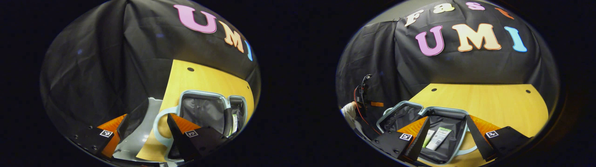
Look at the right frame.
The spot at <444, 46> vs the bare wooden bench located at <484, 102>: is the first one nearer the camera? no
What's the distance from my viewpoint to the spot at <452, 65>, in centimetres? 65.5
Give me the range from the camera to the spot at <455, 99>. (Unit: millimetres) 535
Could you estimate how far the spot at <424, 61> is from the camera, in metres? 0.715
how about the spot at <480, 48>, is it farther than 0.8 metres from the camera no
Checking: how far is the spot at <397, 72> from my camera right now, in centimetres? 84.8
